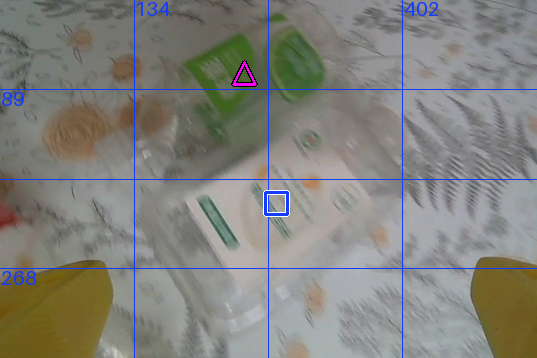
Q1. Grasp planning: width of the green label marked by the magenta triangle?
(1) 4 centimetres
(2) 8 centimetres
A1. 1

